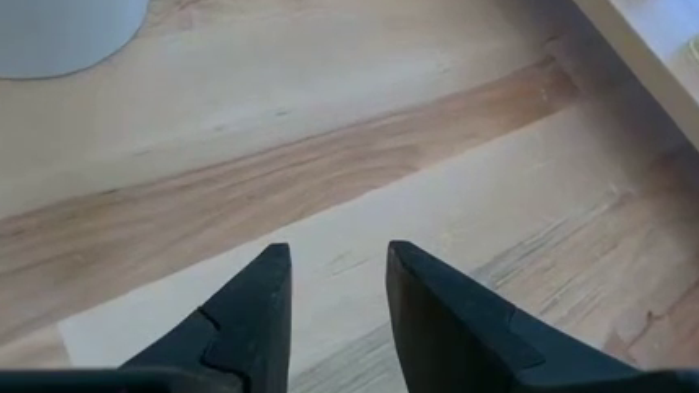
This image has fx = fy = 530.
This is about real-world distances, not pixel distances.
Question: Now find how far the point at <204, 359> is from the point at <352, 299>.
Answer: about 0.118 metres

Question: At what distance from the camera does the point at <241, 264> appear?
Answer: about 0.164 metres

Question: What is the distance between the camera and the point at <352, 299>?
Answer: about 0.176 metres

Question: what depth is the point at <593, 176> at
Answer: about 0.257 metres

